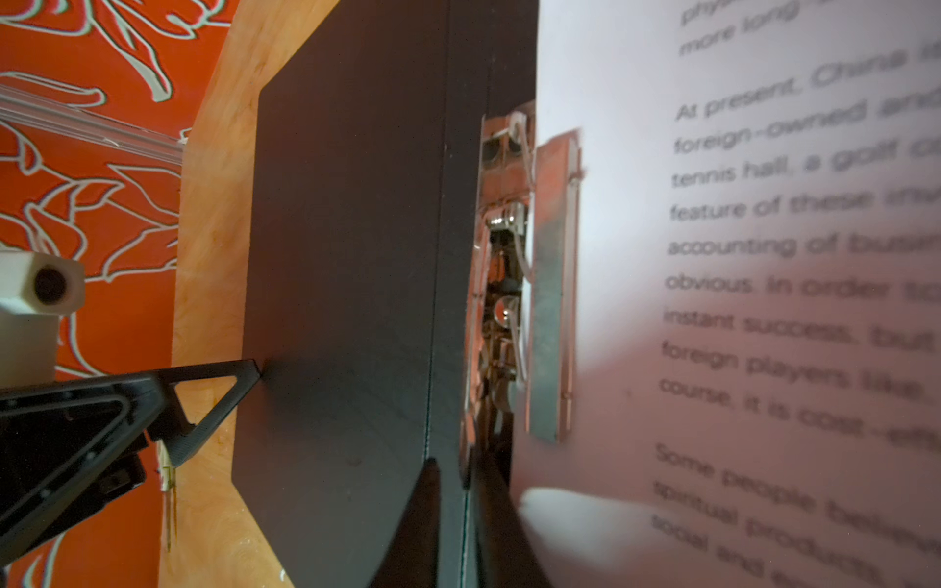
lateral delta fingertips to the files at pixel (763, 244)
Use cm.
right by 5.5 centimetres
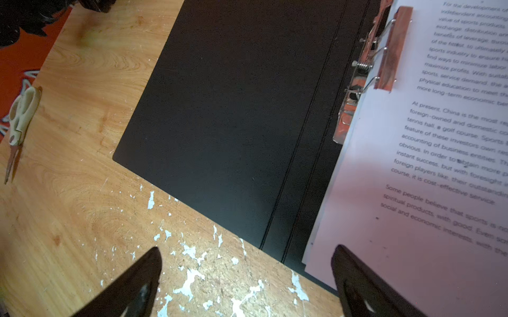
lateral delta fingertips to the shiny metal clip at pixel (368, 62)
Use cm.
right by 10.5 centimetres
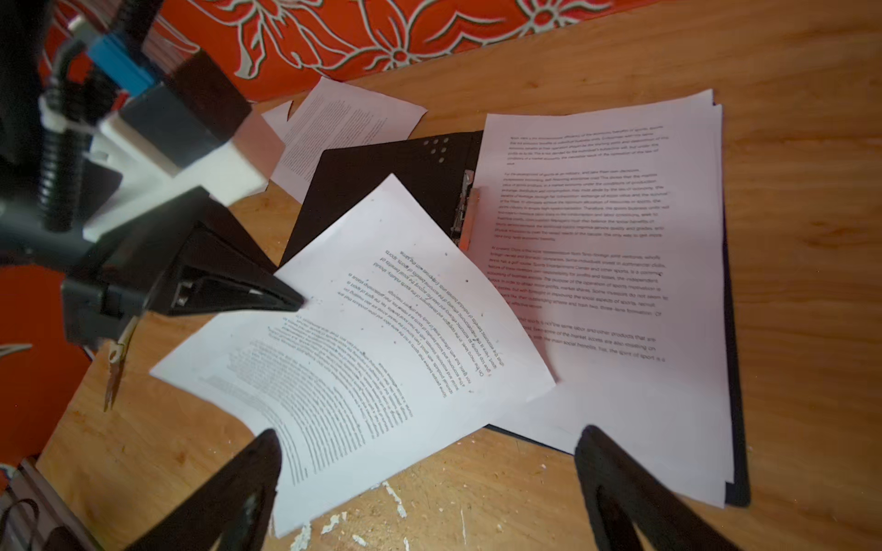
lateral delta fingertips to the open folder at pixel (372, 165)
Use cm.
left by 7.8 centimetres
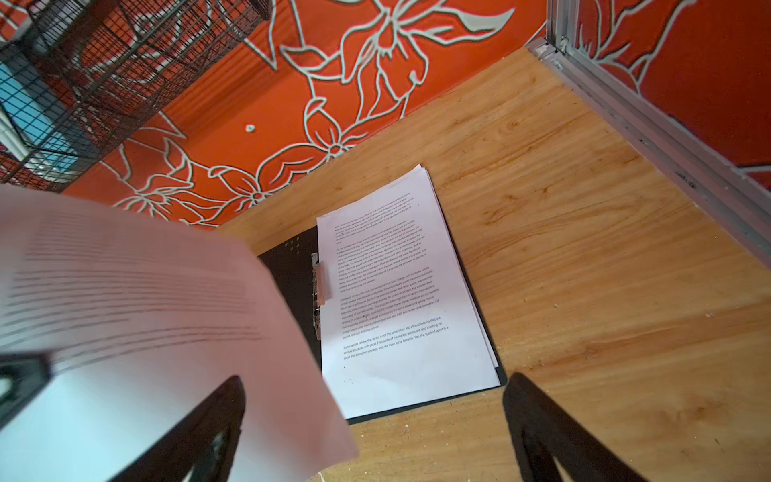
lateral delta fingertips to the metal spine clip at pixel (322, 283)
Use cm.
left by 8.2 centimetres
